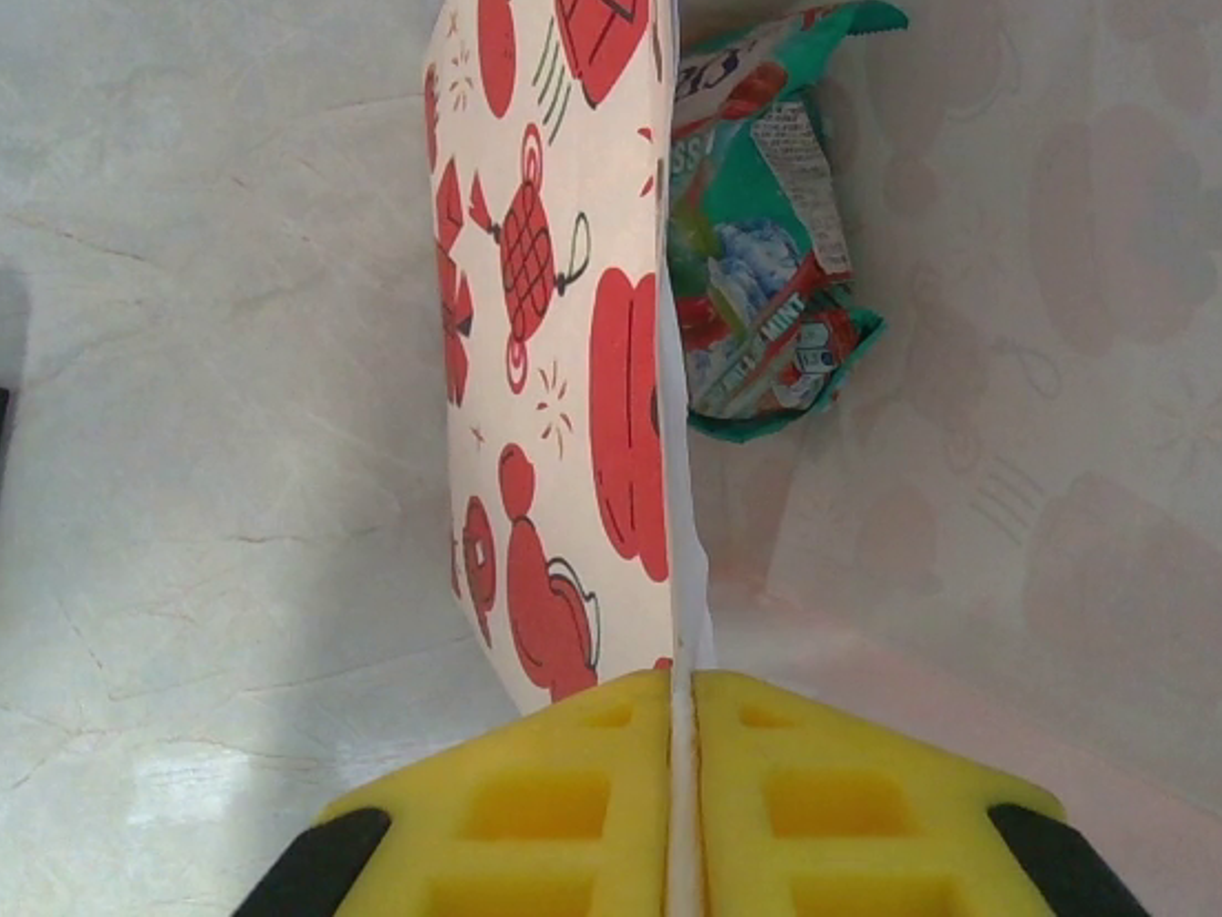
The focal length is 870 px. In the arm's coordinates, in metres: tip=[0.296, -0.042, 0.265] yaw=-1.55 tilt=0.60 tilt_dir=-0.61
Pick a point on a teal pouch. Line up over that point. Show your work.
Teal pouch: at (758, 231)
Where the gripper would land: (432, 494)
Gap right in the image ≈ 0.078 m
Gap up in the image ≈ 0.082 m
Image right, in the arm's axes = (cos(yaw), sin(yaw)) = (cos(-1.55), sin(-1.55)) = (0.021, -1.000)
Image up, in the arm's axes = (-sin(yaw), cos(yaw)) = (1.000, 0.021)
Move = gap right * image right + gap up * image up = 0.078 * (0.021, -1.000) + 0.082 * (1.000, 0.021) = (0.084, -0.076) m
Goal = tip + move = (0.296, -0.042) + (0.084, -0.076) = (0.380, -0.118) m
Distance to move = sqrt(0.084^2 + (-0.076)^2) = 0.113 m
Lined up to begin with (within 0.02 m)? 0.113 >= 0.02, so no
